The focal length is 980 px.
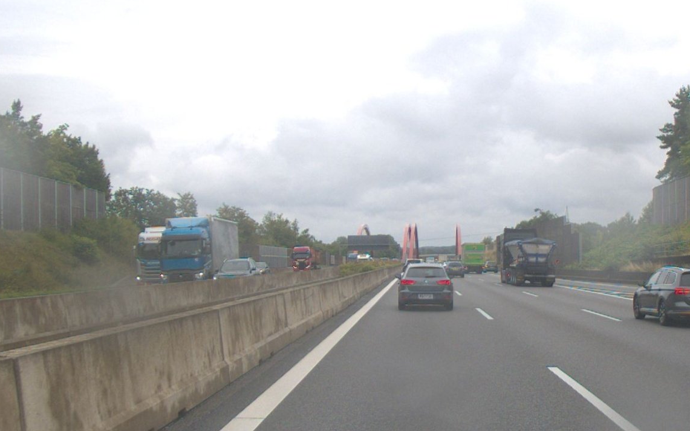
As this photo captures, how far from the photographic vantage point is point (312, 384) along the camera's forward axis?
11.7m

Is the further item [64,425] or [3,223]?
[3,223]

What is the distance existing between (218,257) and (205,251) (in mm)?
2034

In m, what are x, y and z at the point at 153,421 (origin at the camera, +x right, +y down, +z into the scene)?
(-1.63, 1.68, 8.48)

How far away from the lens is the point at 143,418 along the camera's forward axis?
8274mm

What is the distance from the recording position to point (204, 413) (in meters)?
9.64

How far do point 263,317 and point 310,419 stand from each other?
5.95 meters

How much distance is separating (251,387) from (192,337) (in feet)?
4.69

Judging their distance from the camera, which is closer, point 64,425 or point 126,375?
point 64,425

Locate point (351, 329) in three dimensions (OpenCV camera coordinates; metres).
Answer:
(0.15, 2.37, 21.36)

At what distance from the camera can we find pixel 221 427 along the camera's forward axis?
8.66 m

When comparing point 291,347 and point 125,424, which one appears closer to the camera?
point 125,424

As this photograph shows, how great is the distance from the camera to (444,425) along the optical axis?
29.0 ft

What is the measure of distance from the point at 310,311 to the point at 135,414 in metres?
13.3

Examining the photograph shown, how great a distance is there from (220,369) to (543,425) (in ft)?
13.6

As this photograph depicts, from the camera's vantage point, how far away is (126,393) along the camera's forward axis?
315 inches

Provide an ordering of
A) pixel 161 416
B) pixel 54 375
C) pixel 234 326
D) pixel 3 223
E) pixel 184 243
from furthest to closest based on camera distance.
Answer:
pixel 3 223 > pixel 184 243 > pixel 234 326 > pixel 161 416 > pixel 54 375

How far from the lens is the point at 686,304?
22159mm

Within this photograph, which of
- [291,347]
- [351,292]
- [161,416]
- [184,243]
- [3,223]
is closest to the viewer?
[161,416]

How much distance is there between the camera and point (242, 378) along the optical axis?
12.5m

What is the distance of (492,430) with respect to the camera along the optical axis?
8.71 meters

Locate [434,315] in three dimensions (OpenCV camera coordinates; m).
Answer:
(2.44, 2.63, 26.60)

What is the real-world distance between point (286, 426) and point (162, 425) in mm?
1102
